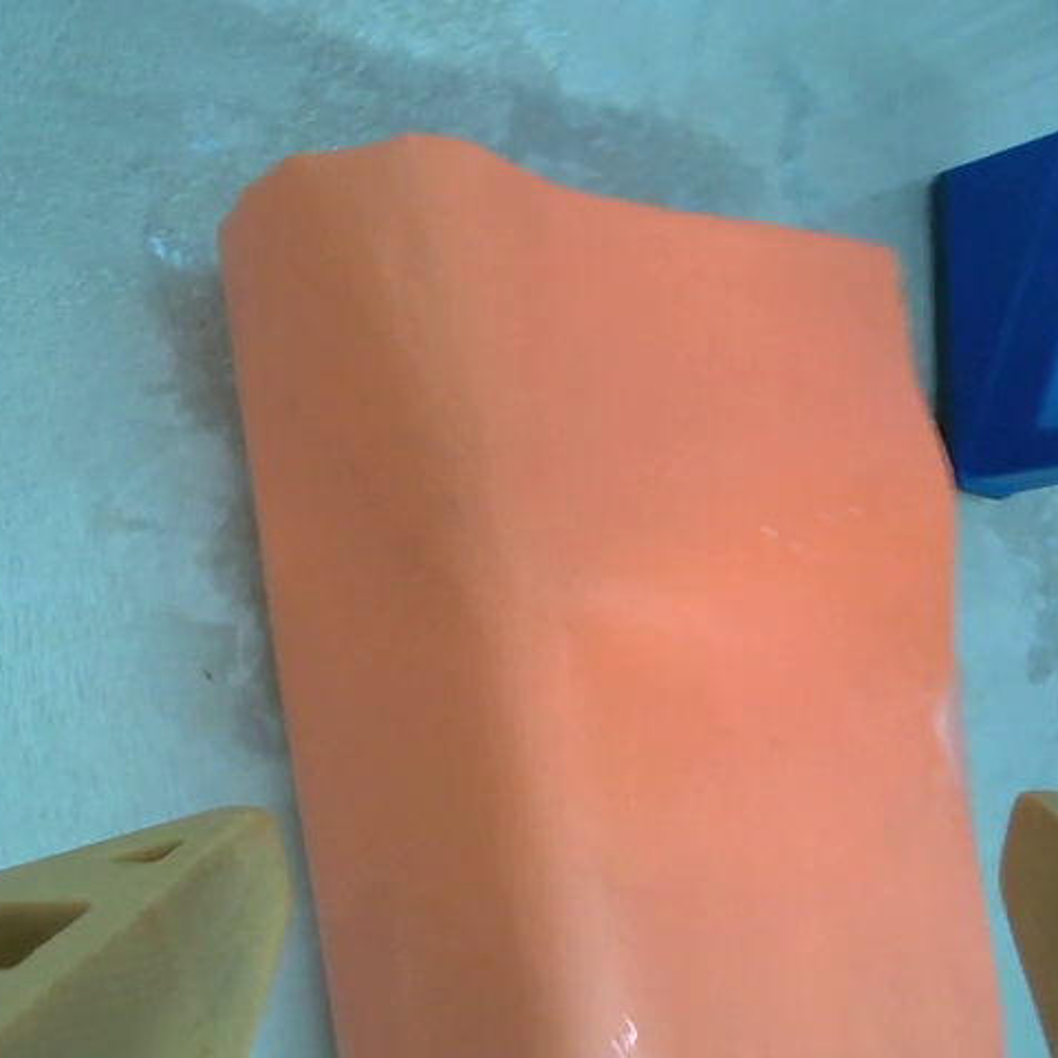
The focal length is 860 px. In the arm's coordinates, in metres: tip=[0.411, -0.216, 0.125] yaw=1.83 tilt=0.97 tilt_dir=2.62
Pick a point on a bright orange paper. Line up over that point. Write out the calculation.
Bright orange paper: pixel (600, 468)
Where the gripper would land: (243, 761)
Gap right in the picture ≈ 0.027 m
Gap up in the picture ≈ 0.053 m
Picture right, in the arm's axes = (cos(yaw), sin(yaw)) = (cos(1.83), sin(1.83)) = (-0.256, 0.967)
Picture up, in the arm's axes = (-sin(yaw), cos(yaw)) = (-0.967, -0.256)
Move = gap right × picture right + gap up × picture up = 0.027 × (-0.256, 0.967) + 0.053 × (-0.967, -0.256) = (-0.058, 0.013) m
Target = tip + move = (0.411, -0.216) + (-0.058, 0.013) = (0.353, -0.203) m
Length of the move = √((-0.058)² + 0.013²) = 0.059 m
Already lined up (within 0.02 m)? 0.059 ≥ 0.02, so no
